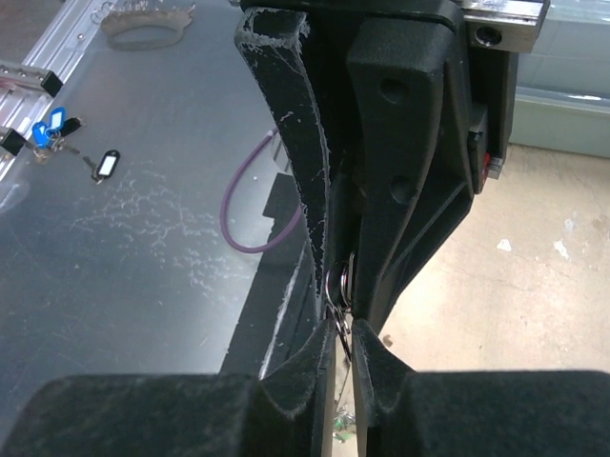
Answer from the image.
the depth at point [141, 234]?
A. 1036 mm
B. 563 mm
B
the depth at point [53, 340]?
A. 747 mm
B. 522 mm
B
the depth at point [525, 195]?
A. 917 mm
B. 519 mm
B
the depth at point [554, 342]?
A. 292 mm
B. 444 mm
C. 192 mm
B
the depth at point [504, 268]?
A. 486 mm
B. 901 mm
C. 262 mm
A
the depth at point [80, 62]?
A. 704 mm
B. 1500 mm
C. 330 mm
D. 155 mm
A
